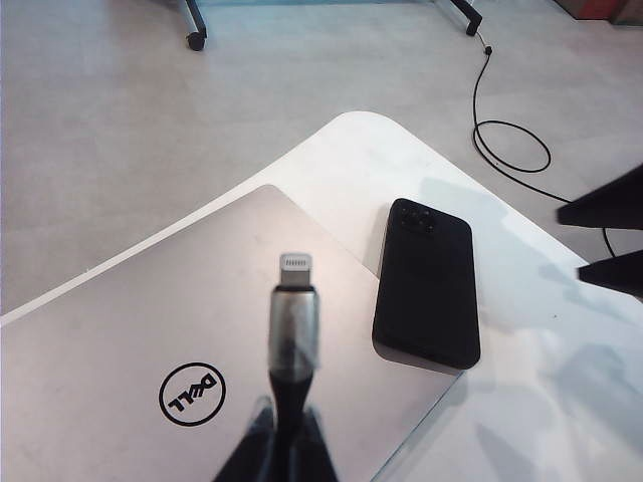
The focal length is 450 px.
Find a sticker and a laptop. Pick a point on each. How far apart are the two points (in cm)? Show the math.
Sticker: at (193, 391), depth ≈ 28.9 cm
Laptop: at (135, 376), depth ≈ 28.9 cm
Offset in the image plane ≈ 3.8 cm
Depth offset = 28.9 - 28.9 = 0.0 cm
Distance = sqrt(offset in the image plane^2 + depth offset^2) = sqrt(3.8^2 + 0.0^2) = 3.8 cm
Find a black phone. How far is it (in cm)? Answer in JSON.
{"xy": [427, 306], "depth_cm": 35.1}
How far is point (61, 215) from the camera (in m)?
1.170
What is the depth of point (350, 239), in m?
0.413
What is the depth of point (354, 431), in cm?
29.3
